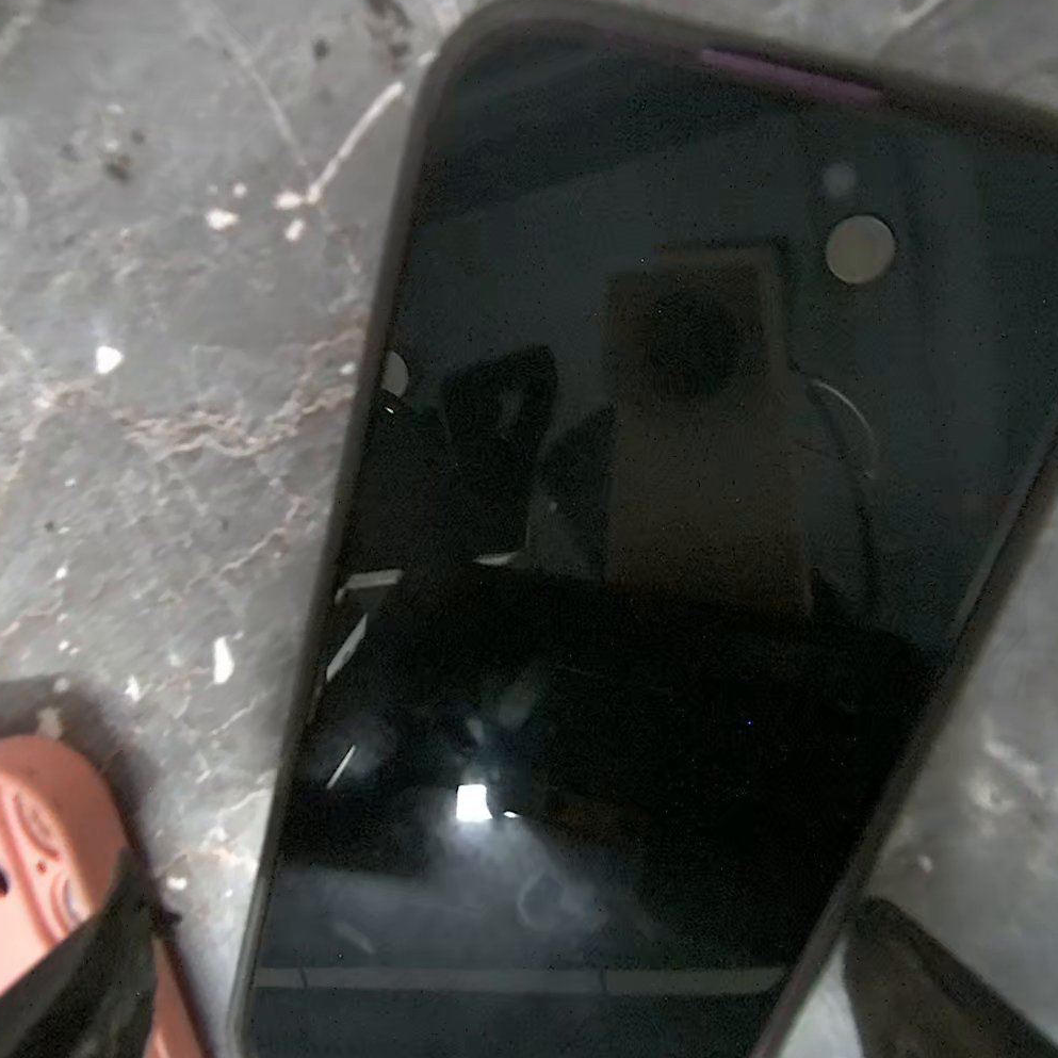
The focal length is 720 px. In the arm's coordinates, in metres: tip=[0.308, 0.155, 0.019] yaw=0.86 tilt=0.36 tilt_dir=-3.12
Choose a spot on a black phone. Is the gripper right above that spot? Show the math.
Black phone: at (688, 546)
Spot straight below the gripper: (514, 875)
Gap right in the picture ≈ 0.023 m
Gap up in the picture ≈ 0.047 m
Picture right, in the arm's axes = (cos(yaw), sin(yaw)) = (cos(0.86), sin(0.86)) = (0.652, 0.758)
Picture up, in the arm's axes = (-sin(yaw), cos(yaw)) = (-0.758, 0.652)
Move = gap right × picture right + gap up × picture up = 0.023 × (0.652, 0.758) + 0.047 × (-0.758, 0.652) = (-0.021, 0.048) m
Target = tip + move = (0.308, 0.155) + (-0.021, 0.048) = (0.287, 0.203) m
Distance to move = √((-0.021)² + 0.048²) = 0.052 m
Lined up (within 0.02 m)? 0.052 ≥ 0.02, so no
